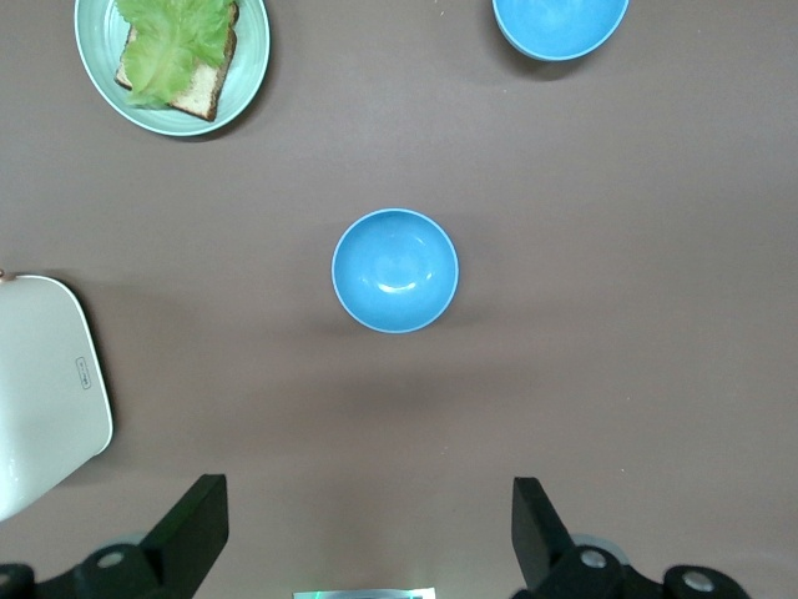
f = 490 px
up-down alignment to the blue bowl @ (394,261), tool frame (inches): 3.0 up
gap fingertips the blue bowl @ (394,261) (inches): 15.7
